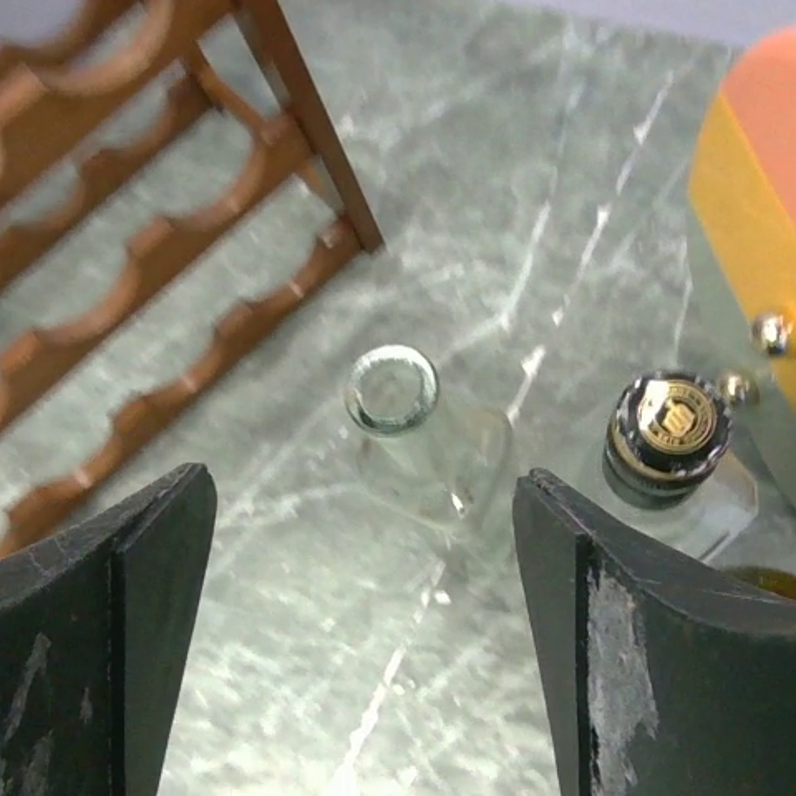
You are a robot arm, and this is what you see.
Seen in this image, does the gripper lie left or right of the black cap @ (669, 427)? left
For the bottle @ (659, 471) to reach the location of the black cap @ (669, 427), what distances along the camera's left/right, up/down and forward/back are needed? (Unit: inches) right 0.1 in, then up 0.4 in, then back 0.1 in
